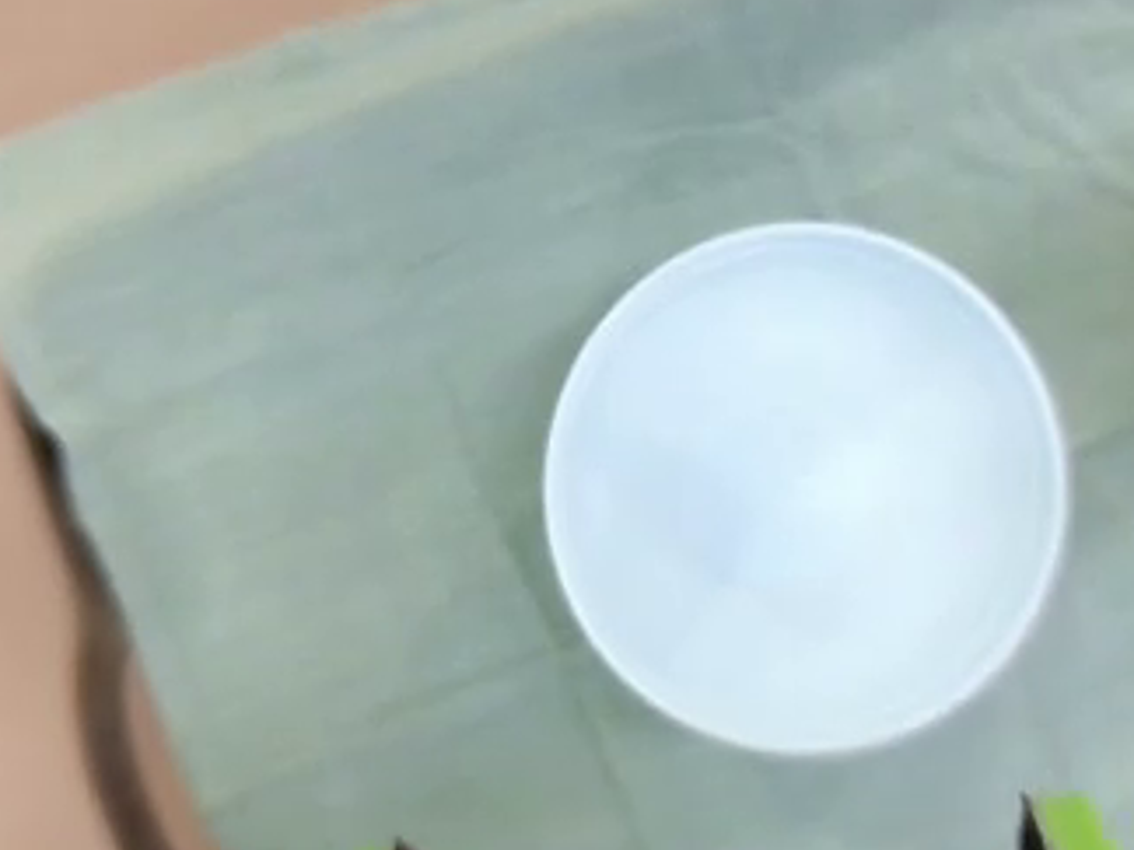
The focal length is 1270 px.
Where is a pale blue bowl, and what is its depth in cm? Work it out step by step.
Position in the image: (803, 484)
Endpoints: (806, 222), (806, 757)
Size in the image = 757 − 222 = 535 px
Real size ≈ 12.2 cm
Depth = focal length × real size ÷ size in the image = 1270 × 12.2 ÷ 535 = 29.0 cm
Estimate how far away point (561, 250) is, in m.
0.319
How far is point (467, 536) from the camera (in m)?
0.314
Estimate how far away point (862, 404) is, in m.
0.301
